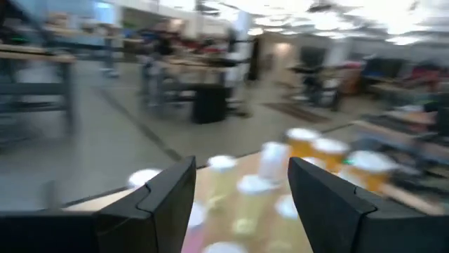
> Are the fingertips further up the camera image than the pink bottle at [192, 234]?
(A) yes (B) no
A
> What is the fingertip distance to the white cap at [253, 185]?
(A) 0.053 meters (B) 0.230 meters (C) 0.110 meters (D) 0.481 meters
C
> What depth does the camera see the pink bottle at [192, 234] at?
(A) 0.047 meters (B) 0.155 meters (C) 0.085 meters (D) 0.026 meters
B
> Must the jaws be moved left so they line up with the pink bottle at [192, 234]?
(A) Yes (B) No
A
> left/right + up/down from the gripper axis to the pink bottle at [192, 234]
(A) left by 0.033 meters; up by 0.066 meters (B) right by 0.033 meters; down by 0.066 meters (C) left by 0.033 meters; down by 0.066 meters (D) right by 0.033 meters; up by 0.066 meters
C
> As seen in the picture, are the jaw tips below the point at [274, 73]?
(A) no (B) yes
B
